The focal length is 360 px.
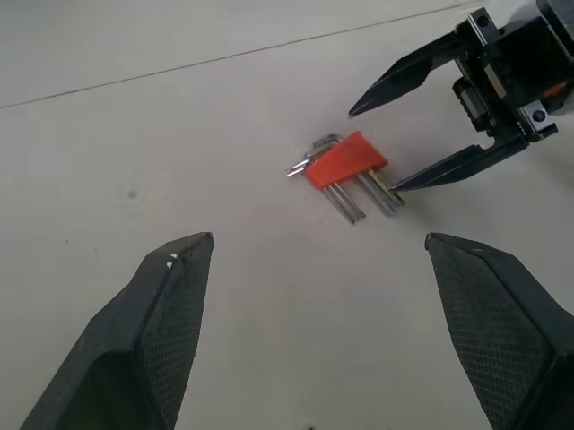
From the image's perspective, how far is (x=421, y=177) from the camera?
187 millimetres

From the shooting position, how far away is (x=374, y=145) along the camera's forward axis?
23.2cm

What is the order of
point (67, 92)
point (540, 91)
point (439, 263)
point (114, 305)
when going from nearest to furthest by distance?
point (114, 305), point (439, 263), point (540, 91), point (67, 92)

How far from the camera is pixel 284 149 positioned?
0.224 m

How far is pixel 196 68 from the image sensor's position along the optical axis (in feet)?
0.848

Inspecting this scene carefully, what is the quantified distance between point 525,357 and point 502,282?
0.045 feet

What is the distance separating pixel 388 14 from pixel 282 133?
0.198 m

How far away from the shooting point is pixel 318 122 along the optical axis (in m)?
0.240

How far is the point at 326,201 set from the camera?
0.671 ft

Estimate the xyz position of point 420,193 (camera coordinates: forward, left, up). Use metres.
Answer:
(0.213, -0.079, 0.014)

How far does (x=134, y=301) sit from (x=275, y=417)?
0.077 m

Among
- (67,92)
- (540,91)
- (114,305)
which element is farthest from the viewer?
(67,92)

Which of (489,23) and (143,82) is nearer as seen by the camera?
(489,23)

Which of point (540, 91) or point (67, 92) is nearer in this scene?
point (540, 91)

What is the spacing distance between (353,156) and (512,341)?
0.165 meters

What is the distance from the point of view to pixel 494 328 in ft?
0.230

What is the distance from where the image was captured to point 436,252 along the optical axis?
0.321ft

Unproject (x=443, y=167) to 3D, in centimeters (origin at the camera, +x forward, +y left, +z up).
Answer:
(18.4, -8.1, 2.5)

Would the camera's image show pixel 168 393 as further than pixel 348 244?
No

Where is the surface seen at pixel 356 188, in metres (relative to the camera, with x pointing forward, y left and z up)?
(0.211, -0.041, 0.016)

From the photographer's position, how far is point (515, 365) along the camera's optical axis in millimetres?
64

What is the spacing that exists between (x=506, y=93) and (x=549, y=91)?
0.058ft
